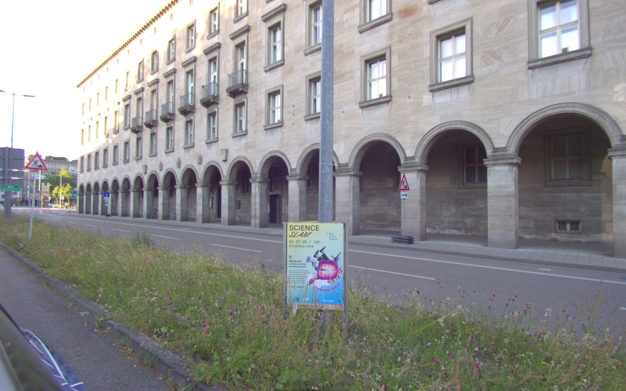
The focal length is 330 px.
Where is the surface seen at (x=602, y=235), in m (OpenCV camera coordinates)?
(11.68, 1.59, 12.92)

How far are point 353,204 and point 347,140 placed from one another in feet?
10.7

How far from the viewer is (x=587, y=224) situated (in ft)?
43.4

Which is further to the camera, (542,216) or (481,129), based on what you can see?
(542,216)

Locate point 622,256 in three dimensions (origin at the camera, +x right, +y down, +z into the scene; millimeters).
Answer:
(9742, 1887, 10078)

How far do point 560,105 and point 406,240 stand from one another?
23.3ft

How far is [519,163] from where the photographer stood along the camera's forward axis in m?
12.3

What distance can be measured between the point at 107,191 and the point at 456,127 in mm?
45427

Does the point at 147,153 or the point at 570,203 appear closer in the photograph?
the point at 570,203

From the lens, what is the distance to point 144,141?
113 feet

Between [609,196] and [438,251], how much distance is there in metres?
7.37

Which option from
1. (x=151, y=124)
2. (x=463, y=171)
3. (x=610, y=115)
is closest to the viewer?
(x=610, y=115)

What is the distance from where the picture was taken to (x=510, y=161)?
1204 centimetres

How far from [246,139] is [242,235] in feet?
23.0

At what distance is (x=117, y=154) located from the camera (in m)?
39.8

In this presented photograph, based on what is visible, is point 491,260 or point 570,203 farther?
point 570,203

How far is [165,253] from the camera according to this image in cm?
976

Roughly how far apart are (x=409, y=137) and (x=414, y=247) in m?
4.92

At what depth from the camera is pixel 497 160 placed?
1236cm

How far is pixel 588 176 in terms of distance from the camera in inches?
524

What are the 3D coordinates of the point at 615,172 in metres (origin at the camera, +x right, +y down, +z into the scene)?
(9.96, -0.69, 10.54)

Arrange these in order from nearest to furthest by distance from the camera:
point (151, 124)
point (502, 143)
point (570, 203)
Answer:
point (502, 143) < point (570, 203) < point (151, 124)

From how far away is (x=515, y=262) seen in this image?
1020 cm
